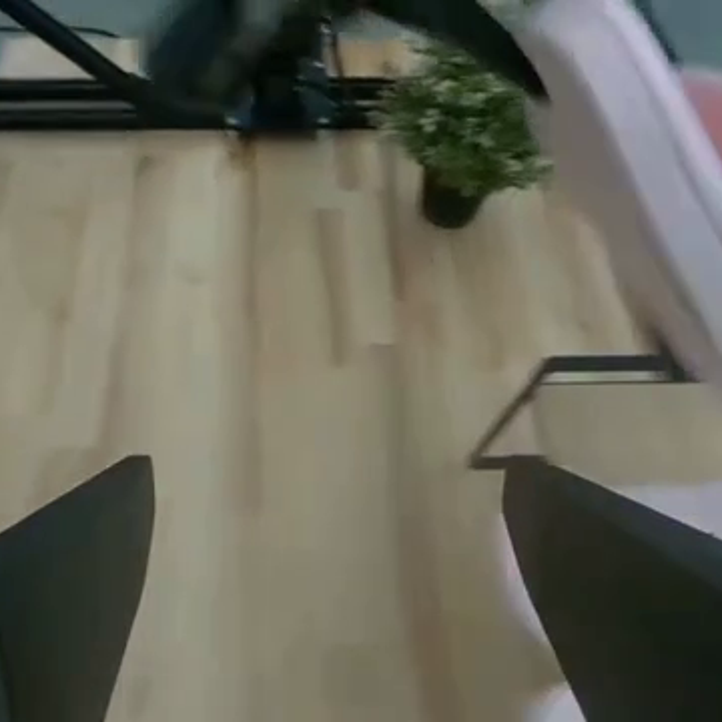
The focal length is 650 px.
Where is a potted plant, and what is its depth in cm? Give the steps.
Pixel: (450, 113)
Opposite edges: (422, 54), (492, 191)
Span in pixels = √((492 − 422)² + (191 − 54)²) = 154 px
Actual span ≈ 13.5 cm
Distance from the camera = focal length × actual span / span in pixels = 650 × 13.5 / 154 = 57.0 cm
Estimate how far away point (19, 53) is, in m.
0.848
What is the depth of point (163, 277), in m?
0.667
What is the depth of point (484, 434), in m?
0.577
